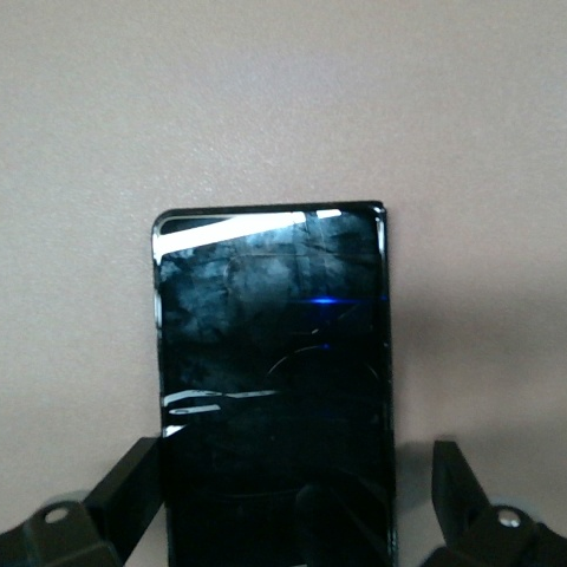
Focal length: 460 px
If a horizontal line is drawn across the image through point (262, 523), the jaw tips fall above it.
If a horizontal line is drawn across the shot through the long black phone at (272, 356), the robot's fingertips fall below it.
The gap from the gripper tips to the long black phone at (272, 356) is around 0.045 meters.
